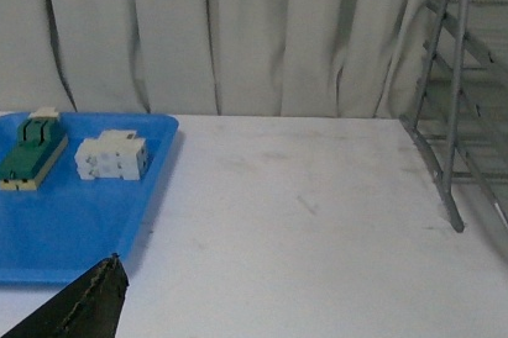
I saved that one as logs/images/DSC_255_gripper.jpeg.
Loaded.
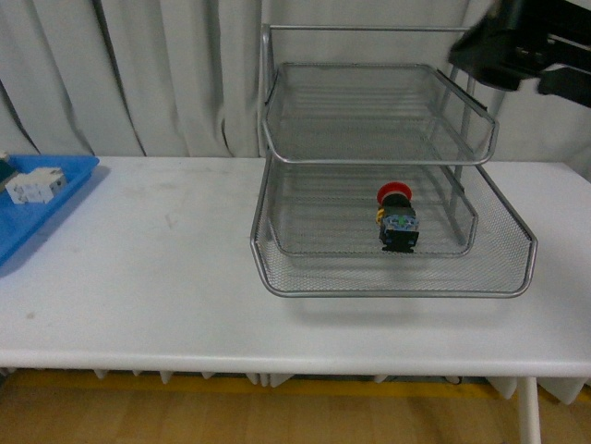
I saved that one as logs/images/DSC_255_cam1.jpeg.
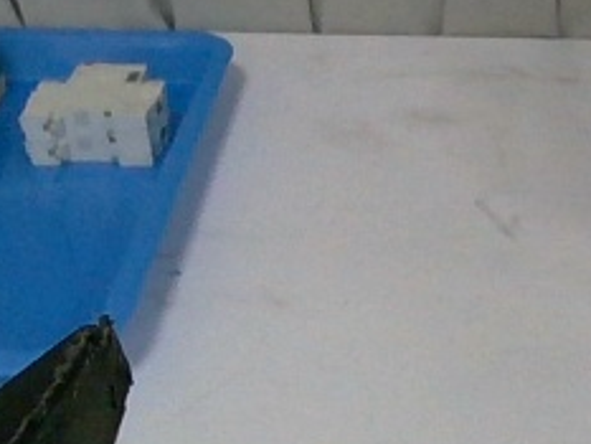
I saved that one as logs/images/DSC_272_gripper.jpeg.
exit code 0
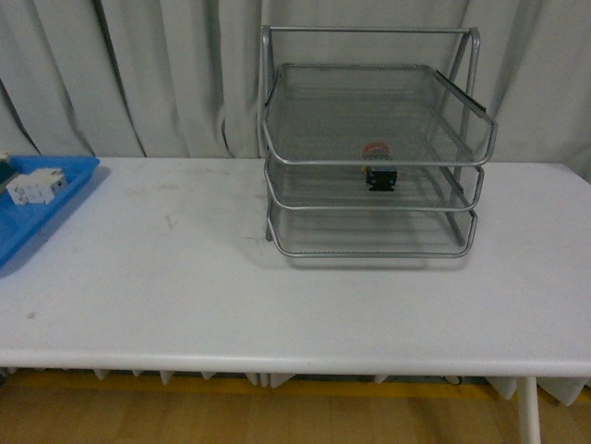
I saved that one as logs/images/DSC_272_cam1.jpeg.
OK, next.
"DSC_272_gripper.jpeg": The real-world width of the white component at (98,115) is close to 83 mm.
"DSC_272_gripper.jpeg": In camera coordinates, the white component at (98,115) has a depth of 581 mm.
